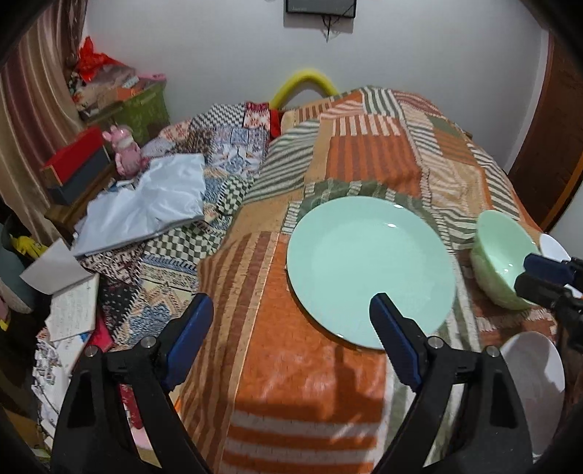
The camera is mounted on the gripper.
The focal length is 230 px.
> Tell me the distance from the camera to the spot at x=290, y=274.
a) 28.2 centimetres
b) 19.9 centimetres
b) 19.9 centimetres
> If you measured from the camera, would the spot at x=371, y=206 or the spot at x=216, y=175 be closer?
a) the spot at x=371, y=206
b) the spot at x=216, y=175
a) the spot at x=371, y=206
> Along the viewing direction, how far away is the spot at x=291, y=55?
a) 55.3 centimetres
b) 105.1 centimetres
b) 105.1 centimetres
> The spot at x=290, y=274 and the spot at x=251, y=167: distance?
a) 58.2 centimetres
b) 120.3 centimetres
a) 58.2 centimetres
> how far is it the spot at x=291, y=55 to the spot at x=233, y=417
a) 155.6 centimetres
b) 71.5 centimetres
c) 338.7 centimetres
a) 155.6 centimetres
> the depth at the spot at x=251, y=167?
a) 34.0 centimetres
b) 145.6 centimetres
c) 70.3 centimetres
c) 70.3 centimetres
> Now determine: the spot at x=416, y=252 or the spot at x=233, y=417, which is farther from the camera?
a) the spot at x=233, y=417
b) the spot at x=416, y=252
b) the spot at x=416, y=252
